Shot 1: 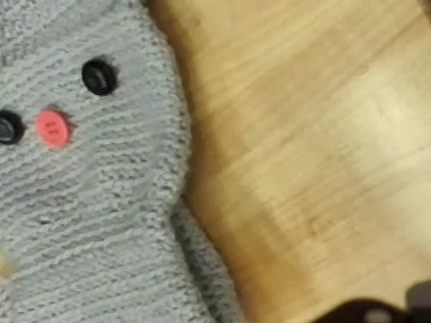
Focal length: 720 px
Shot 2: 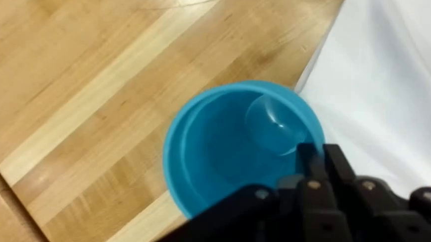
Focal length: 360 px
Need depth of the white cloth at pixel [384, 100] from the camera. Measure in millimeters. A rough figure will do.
296

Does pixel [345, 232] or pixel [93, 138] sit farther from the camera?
pixel [93, 138]

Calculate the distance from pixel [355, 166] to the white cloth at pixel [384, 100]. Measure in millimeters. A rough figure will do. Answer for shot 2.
61

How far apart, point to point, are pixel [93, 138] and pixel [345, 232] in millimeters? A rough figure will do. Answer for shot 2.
316

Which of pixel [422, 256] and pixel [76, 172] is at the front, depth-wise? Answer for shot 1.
pixel [422, 256]

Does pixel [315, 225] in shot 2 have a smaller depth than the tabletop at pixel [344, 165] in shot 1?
Yes

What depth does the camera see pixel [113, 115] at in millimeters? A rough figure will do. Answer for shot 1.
366

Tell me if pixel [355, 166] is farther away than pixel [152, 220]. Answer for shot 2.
No

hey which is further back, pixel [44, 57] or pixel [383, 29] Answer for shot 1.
pixel [44, 57]

